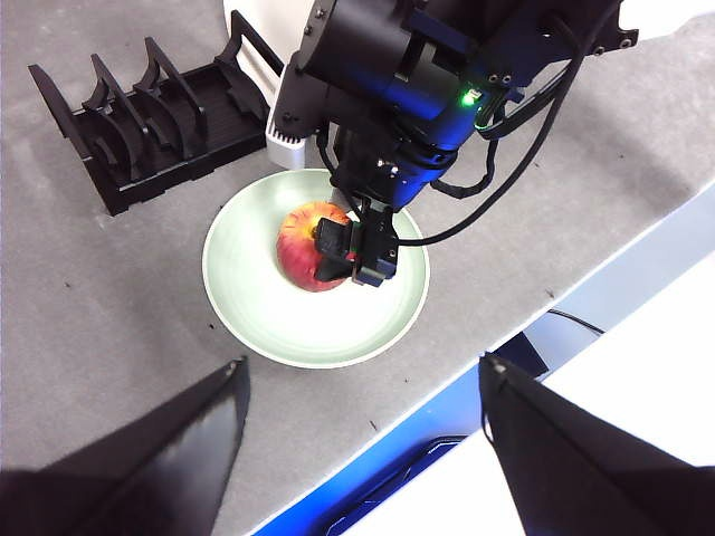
Q: how much distance between gripper fingers and the green plate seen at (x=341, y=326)
Use inches.
A: I estimate 12.2 in.
Q: After a 6 in push forward along its pointing axis, is the end effector still shy of the apple? True or false?
A: true
Q: Looking at the gripper, is the apple off to its left or its right?
A: Hmm, left.
